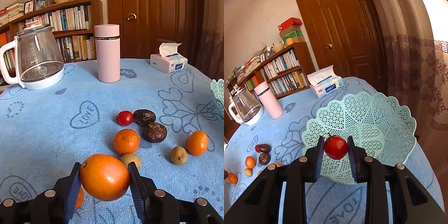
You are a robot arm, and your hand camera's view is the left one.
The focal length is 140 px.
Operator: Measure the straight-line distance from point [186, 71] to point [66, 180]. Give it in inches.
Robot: About 22.4 in.
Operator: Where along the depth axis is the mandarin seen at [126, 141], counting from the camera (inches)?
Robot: 7.9 in, roughly.
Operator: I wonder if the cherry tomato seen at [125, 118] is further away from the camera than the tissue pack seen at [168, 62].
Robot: no
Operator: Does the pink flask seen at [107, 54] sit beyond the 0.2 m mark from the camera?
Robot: yes
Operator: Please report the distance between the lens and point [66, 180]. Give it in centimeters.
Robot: Depth: 8.5 cm.
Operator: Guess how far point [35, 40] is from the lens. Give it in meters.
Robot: About 0.334 m from the camera.
